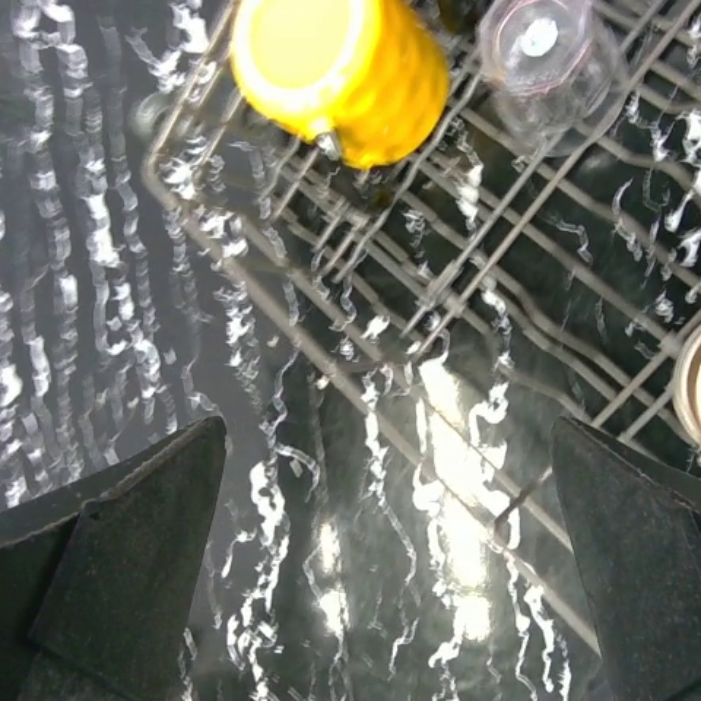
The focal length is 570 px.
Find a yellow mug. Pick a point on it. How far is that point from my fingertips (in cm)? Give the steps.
Where the fingertips would meet: at (385, 431), depth ~ 14.9 cm
Yellow mug: at (349, 72), depth ~ 25.9 cm
Ahead = object depth - fingertip depth = 25.9 - 14.9 = 11.0 cm
Right of the fingertips ~ -1.8 cm
Down from the fingertips ~ -14.9 cm
Distance = sqrt(ahead**2 + right**2 + down**2) = sqrt(11.0**2 + (-1.8)**2 + (-14.9)**2) = 18.6 cm
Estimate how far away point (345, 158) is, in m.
0.330
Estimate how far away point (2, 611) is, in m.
0.065
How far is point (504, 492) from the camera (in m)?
0.336
